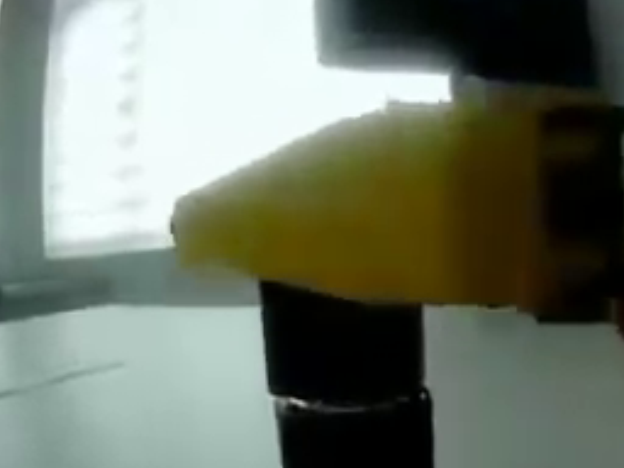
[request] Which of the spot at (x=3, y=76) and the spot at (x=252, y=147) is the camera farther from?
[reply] The spot at (x=3, y=76).
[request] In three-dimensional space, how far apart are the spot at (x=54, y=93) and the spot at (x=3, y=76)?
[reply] 0.61 m.
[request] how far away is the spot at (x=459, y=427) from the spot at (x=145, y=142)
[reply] 1.71 m.
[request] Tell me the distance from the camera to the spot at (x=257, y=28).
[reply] 1.57 m.
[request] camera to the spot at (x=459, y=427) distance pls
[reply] 0.30 m.
